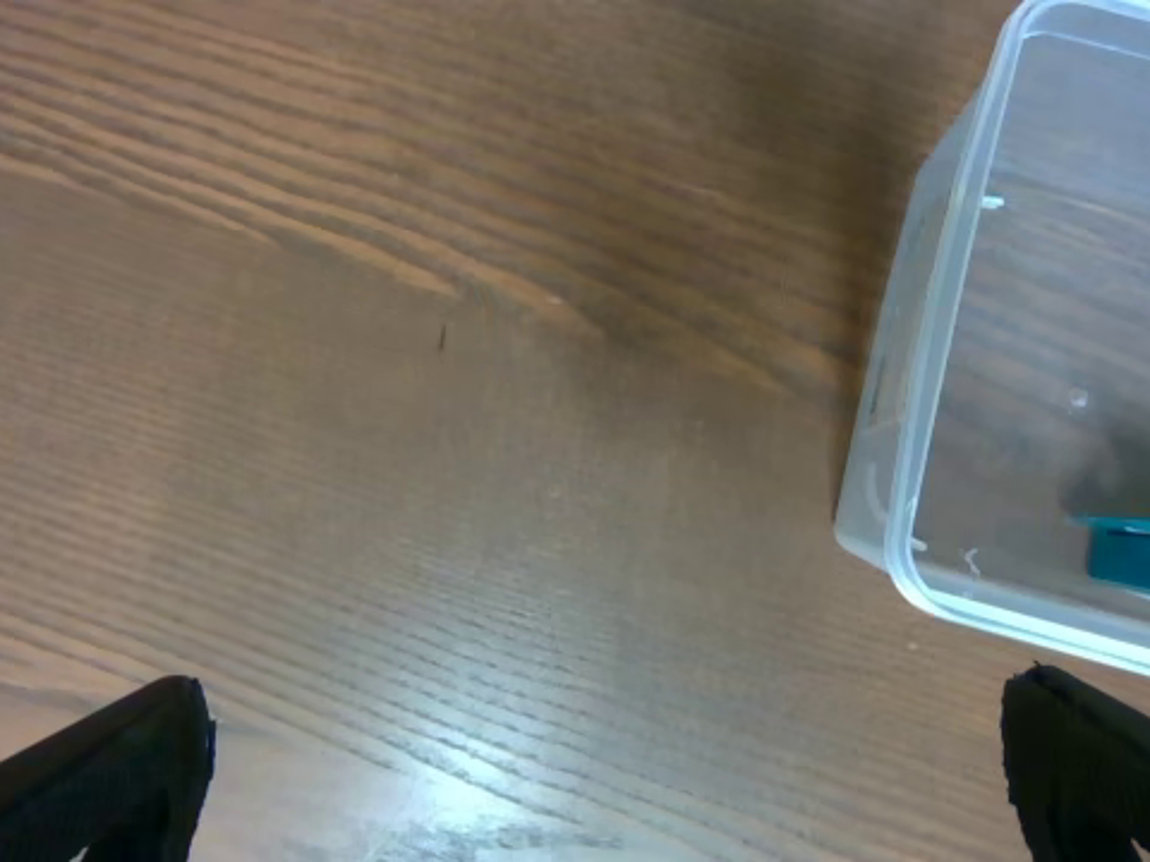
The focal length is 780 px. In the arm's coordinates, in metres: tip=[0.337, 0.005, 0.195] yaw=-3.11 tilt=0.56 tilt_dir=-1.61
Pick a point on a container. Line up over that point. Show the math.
Container: pixel (1132, 367)
Going straight down, the gripper lands at: (603, 577)
Offset right in the picture ≈ 0.211 m
Offset up in the picture ≈ 0.085 m
Picture right, in the arm's axes = (cos(yaw), sin(yaw)) = (cos(-3.11), sin(-3.11)) = (-1.000, -0.032)
Picture up, in the arm's axes = (-sin(yaw), cos(yaw)) = (0.032, -1.000)
Move = offset right × picture right + offset up × picture up = 0.211 × (-1.000, -0.032) + 0.085 × (0.032, -1.000) = (-0.208, -0.092) m
New position = tip + move = (0.337, 0.005) + (-0.208, -0.092) = (0.129, -0.087) m
Length of the move = √((-0.208)² + (-0.092)²) = 0.227 m
Lined up before the move (within 0.02 m)? 0.227 ≥ 0.02, so no
